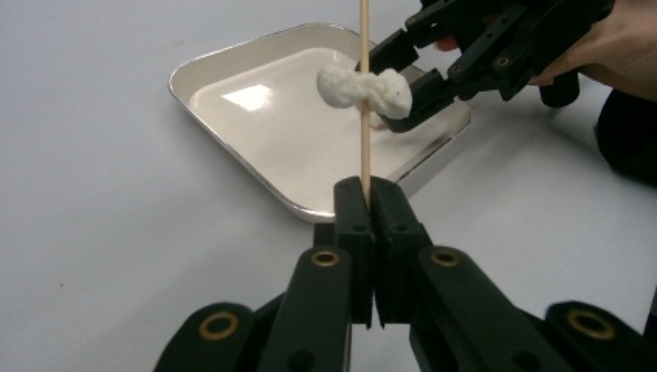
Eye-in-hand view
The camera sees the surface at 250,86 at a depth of 232mm.
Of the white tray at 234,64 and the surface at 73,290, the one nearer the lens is the surface at 73,290.
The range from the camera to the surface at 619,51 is 182mm.
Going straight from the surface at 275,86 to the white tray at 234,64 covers 31mm.
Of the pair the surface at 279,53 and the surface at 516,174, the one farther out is the surface at 279,53.
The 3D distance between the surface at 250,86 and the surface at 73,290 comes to 156mm.
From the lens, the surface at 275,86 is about 236mm away.
